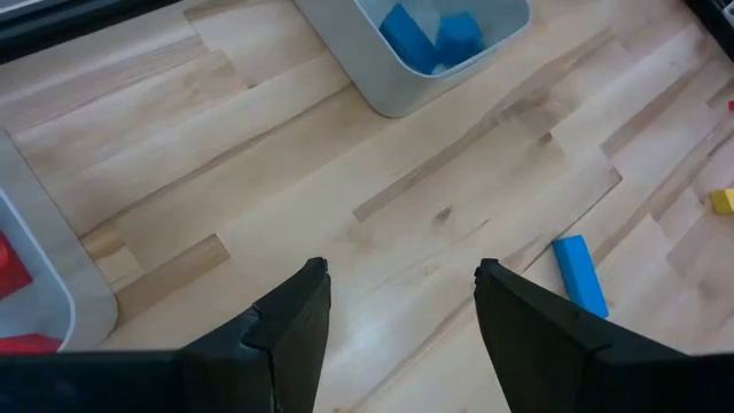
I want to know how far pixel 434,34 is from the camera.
36.5cm
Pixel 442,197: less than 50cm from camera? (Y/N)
Y
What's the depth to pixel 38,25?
26.1cm
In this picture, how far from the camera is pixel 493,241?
33.2cm
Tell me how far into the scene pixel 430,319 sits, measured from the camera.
30.0cm
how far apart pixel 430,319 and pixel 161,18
32.9cm
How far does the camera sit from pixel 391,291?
29.8cm
